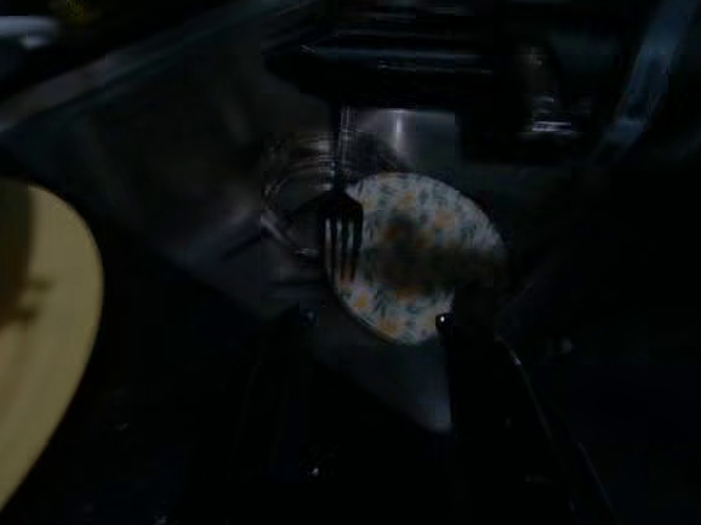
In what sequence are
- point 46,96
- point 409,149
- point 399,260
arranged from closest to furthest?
point 46,96
point 399,260
point 409,149

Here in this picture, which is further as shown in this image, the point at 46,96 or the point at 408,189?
the point at 408,189

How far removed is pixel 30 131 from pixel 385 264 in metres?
0.302

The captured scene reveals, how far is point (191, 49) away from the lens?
0.430 metres

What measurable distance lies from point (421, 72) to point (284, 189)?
0.411 m

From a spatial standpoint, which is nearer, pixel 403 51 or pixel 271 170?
pixel 403 51

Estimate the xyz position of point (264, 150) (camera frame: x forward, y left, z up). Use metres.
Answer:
(0.532, 0.093, 0.121)

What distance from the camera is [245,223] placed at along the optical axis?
520 millimetres

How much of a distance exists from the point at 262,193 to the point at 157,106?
146mm

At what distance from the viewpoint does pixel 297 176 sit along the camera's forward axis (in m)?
0.538

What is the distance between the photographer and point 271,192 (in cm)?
52.7

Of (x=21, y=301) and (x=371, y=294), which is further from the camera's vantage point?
(x=371, y=294)

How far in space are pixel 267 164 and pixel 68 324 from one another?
396 mm

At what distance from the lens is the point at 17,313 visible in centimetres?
16.7

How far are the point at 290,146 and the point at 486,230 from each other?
0.760ft

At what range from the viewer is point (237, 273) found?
0.488 m

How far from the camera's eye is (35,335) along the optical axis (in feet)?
0.520

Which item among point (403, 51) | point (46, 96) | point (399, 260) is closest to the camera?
point (403, 51)

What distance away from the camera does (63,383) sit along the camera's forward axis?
0.467ft

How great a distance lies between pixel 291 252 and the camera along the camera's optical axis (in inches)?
19.56

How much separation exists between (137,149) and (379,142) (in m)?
0.273

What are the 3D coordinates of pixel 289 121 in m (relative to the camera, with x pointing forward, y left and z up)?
(0.546, 0.068, 0.157)

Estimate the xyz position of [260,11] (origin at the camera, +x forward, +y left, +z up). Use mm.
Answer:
(472, 87, 242)
